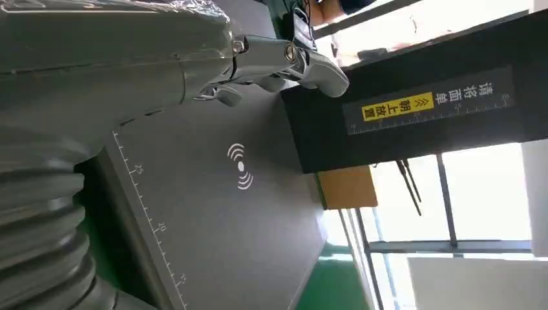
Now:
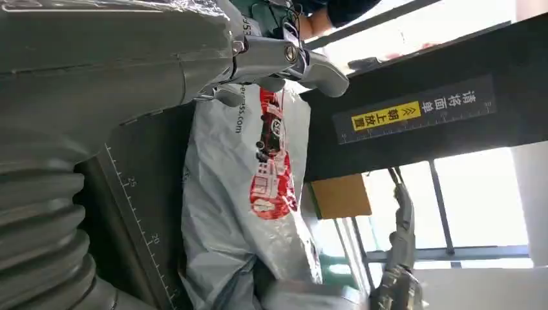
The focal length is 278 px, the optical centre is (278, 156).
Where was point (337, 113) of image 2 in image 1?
[346, 103]
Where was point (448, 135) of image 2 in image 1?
[461, 128]
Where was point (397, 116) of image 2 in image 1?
[409, 107]
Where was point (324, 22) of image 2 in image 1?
[334, 8]
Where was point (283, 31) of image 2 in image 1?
[293, 17]
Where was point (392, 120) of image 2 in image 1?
[404, 111]
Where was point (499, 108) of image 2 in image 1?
[516, 101]
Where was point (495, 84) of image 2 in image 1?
[515, 76]
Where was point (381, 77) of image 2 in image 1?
[391, 67]
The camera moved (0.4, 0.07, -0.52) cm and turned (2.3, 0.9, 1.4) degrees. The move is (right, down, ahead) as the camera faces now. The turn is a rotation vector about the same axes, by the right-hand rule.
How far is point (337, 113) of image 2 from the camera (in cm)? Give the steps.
Match in image 1: (346, 103)
Lens distortion: small
Corrected for the turn = (346, 103) rotated by (-2.3, -0.9, -1.4) degrees = (340, 113)
Disparity in x = 340 − 337 = 3 px, too small to triangulate
Depth ≈ 37.9 cm
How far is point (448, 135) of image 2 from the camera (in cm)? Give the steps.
Match in image 1: (461, 128)
Lens distortion: small
Corrected for the turn = (461, 128) rotated by (-2.3, -0.9, -1.4) degrees = (454, 135)
Disparity in x = 454 − 448 = 6 px, too small to triangulate
Depth ≈ 33.9 cm
